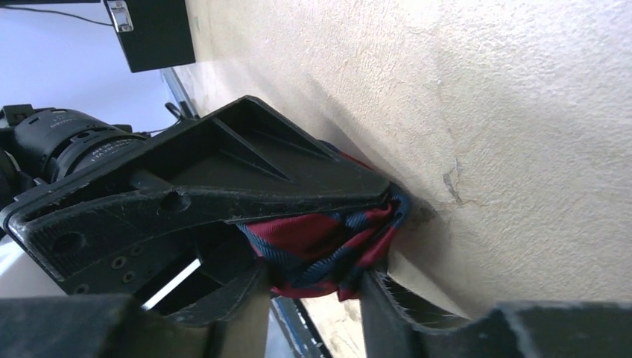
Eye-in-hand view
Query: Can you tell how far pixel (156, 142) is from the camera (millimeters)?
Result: Looks like 125 millimetres.
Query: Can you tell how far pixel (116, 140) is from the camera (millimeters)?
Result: Looks like 166 millimetres.
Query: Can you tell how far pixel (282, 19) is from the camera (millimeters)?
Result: Looks like 181 millimetres.
